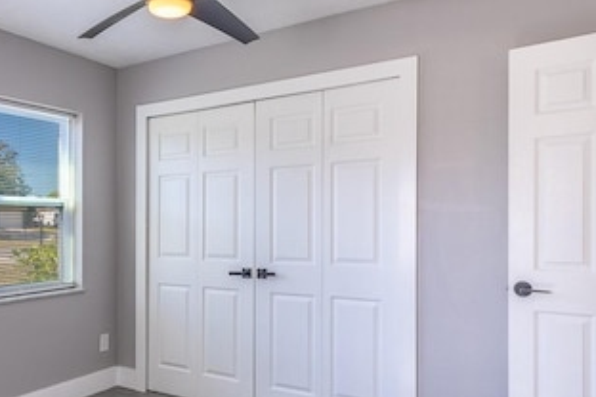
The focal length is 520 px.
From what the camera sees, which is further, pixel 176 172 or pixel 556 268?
pixel 176 172

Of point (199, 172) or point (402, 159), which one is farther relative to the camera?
point (199, 172)

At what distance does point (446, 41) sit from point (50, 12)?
88.7 inches

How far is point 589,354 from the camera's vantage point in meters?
2.70

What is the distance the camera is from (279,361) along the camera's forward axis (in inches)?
137

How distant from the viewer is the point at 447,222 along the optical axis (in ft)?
10.2

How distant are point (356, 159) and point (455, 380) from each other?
1349 millimetres

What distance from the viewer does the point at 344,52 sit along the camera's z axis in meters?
3.36

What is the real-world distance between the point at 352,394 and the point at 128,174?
230 cm

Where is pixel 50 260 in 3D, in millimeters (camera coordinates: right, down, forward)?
(-1825, 457, 3566)

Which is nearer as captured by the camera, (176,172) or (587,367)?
(587,367)

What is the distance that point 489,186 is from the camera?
3.01 meters

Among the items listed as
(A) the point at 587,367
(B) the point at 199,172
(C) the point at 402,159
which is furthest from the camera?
(B) the point at 199,172

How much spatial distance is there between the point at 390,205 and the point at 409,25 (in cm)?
102

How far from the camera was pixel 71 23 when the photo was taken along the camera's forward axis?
3105 mm

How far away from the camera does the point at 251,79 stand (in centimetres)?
362

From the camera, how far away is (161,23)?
3.20 meters

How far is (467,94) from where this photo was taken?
308cm

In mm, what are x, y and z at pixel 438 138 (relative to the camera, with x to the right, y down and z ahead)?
(728, -323, 3134)

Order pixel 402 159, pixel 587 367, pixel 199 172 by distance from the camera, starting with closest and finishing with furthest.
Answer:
1. pixel 587 367
2. pixel 402 159
3. pixel 199 172

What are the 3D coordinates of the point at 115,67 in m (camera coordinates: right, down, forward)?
(-1.48, -1.06, 4.07)

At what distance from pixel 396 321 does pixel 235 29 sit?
1.85 metres

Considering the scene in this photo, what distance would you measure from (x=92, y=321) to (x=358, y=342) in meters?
1.99
